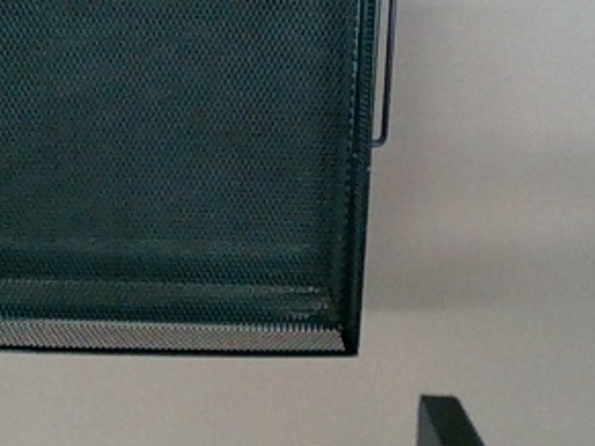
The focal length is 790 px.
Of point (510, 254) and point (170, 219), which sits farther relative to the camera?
point (510, 254)

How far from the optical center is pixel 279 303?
473 millimetres

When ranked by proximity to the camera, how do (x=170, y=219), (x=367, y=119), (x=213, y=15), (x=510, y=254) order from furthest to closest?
(x=510, y=254), (x=170, y=219), (x=213, y=15), (x=367, y=119)

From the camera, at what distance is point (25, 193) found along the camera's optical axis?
0.52 m

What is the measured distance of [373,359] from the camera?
1.922 ft

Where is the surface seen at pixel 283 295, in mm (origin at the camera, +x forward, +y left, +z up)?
(487, 9, -43)

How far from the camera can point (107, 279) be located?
0.54 metres

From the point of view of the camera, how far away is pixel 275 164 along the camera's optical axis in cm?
53.4

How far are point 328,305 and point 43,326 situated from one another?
162 millimetres

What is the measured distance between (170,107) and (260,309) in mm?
151

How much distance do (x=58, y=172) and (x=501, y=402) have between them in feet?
1.17

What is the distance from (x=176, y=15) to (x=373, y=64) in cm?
16.7

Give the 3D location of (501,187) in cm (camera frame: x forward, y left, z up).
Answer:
(55.7, -14.0, 2.6)

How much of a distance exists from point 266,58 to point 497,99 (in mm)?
160

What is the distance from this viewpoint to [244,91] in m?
0.52

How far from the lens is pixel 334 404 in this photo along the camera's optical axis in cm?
59.3

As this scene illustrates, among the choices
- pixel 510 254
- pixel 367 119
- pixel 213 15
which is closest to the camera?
pixel 367 119

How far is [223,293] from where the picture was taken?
0.48 metres

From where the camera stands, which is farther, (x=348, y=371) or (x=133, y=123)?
(x=348, y=371)

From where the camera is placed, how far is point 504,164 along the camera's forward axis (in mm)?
553

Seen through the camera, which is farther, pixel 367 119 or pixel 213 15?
pixel 213 15

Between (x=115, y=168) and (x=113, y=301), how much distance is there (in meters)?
0.11

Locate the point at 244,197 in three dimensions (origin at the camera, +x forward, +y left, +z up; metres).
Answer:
(0.538, 0.037, 0.018)
